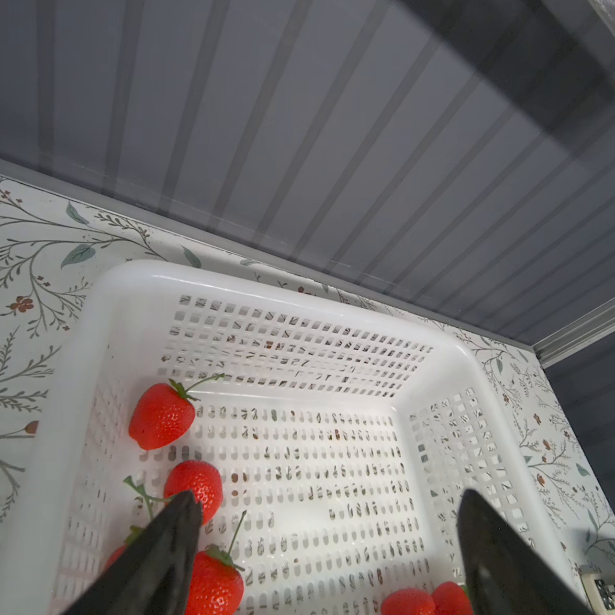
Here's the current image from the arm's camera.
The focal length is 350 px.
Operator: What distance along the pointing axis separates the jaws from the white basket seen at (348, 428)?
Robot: Around 209 millimetres forward.
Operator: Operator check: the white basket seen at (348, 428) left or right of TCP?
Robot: For the white basket seen at (348, 428), it's right.
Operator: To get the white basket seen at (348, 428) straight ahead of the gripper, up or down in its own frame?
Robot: The gripper should go down.
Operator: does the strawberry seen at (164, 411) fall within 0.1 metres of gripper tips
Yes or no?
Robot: No.
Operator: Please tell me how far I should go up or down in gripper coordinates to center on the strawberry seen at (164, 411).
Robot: It's 84 millimetres down.
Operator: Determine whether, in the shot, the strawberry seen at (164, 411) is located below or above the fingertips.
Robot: The strawberry seen at (164, 411) appears above the fingertips in the shot.
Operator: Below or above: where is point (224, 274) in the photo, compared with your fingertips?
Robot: In the photo, point (224, 274) is above the fingertips.
